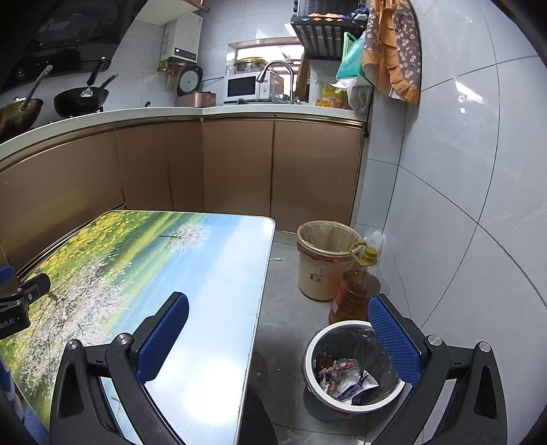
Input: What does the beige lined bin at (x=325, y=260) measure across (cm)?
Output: ~20.2cm
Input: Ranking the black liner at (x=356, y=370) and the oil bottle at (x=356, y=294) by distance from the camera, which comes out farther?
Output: The oil bottle
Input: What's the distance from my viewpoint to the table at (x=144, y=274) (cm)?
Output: ~31.8cm
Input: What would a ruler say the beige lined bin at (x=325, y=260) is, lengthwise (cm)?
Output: ~35.2cm
